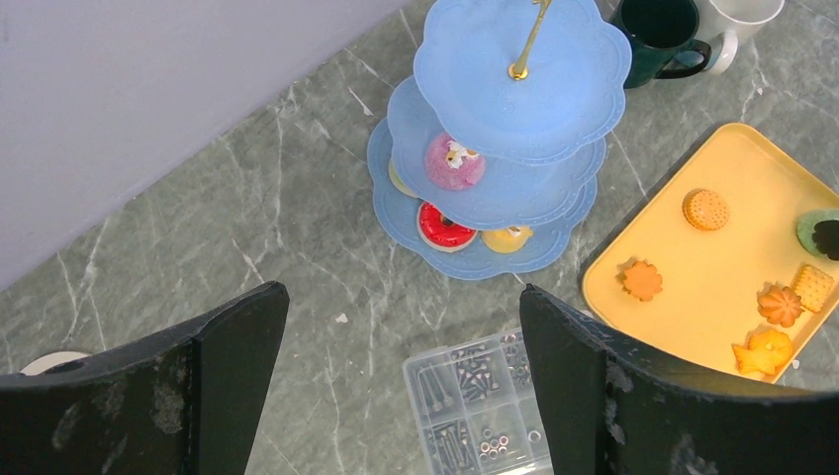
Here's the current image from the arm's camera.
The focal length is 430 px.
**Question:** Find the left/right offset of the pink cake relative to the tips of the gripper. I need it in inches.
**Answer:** Looks like 1.4 inches right.

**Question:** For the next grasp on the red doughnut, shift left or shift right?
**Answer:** The answer is right.

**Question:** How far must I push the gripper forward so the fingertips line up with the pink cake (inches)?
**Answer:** Around 8.0 inches forward.

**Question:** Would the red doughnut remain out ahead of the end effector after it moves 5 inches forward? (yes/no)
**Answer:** Yes.

